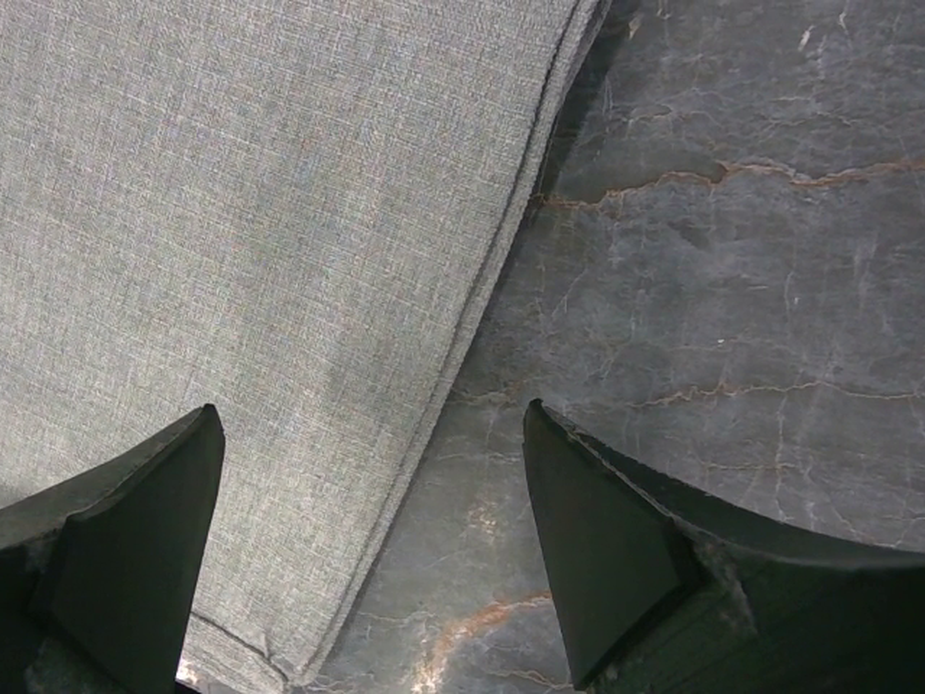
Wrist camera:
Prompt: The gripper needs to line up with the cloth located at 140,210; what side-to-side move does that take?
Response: It comes to 2.9 in to the left.

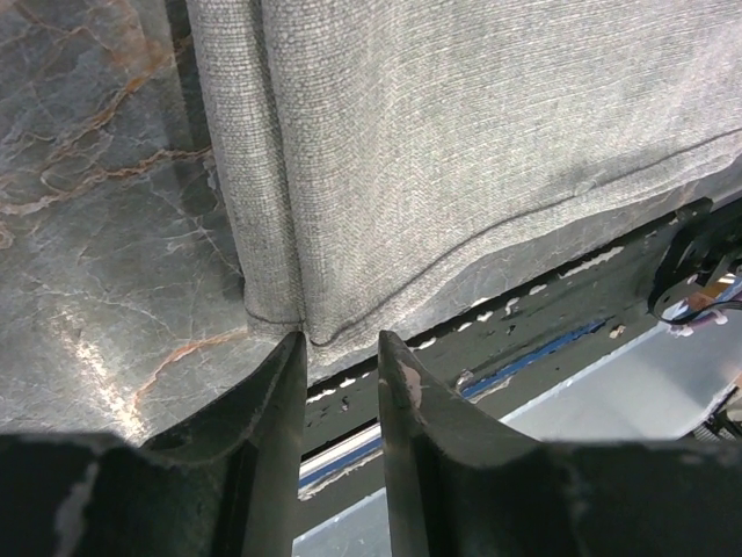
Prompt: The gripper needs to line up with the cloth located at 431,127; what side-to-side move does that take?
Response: It comes to 1.1 in to the right.

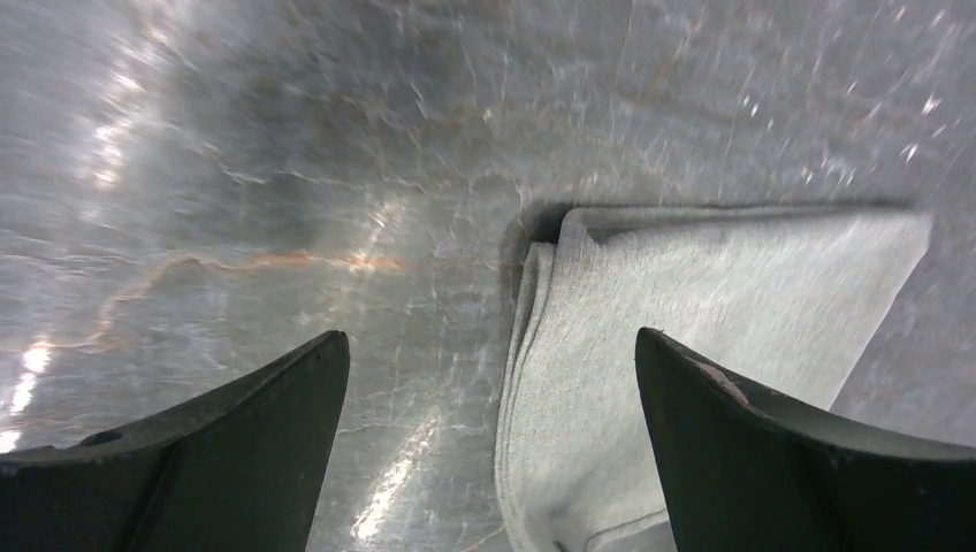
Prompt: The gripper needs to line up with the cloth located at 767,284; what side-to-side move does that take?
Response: It comes to 6.0 in to the right.

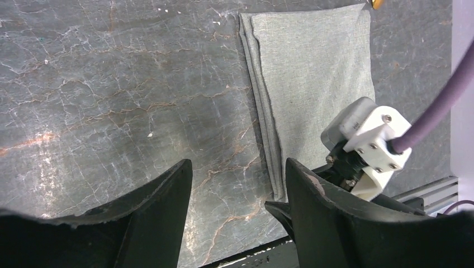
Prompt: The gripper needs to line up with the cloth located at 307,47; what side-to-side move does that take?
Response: It comes to 4.0 in to the right.

